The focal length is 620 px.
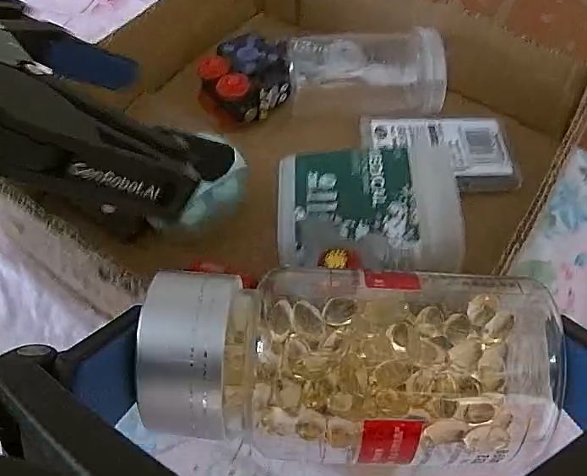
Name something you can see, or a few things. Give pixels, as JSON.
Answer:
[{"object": "light blue ball", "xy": [217, 189]}, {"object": "cardboard box", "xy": [551, 143]}, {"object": "clear capsule bottle", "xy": [365, 375]}]

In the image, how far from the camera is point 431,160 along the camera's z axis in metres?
0.29

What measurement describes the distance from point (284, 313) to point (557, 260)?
0.843ft

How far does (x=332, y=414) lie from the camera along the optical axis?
0.12 m

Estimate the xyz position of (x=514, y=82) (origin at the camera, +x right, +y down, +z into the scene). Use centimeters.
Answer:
(13.5, -9.4, 36.0)

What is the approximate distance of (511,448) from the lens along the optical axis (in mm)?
117

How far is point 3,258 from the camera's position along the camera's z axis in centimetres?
34.0

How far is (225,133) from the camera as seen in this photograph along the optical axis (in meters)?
0.37

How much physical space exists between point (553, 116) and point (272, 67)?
0.578 feet

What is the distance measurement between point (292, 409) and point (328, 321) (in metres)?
0.02

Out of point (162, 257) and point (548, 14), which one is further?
point (548, 14)

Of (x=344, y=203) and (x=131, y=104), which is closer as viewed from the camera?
(x=344, y=203)

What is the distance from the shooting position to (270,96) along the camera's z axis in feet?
1.19

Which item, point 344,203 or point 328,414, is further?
point 344,203

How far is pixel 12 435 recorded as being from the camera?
0.09 m

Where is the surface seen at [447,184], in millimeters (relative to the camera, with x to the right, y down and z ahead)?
(71, -24, 283)

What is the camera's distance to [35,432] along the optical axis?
7.2 centimetres

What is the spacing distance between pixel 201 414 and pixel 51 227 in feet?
0.56
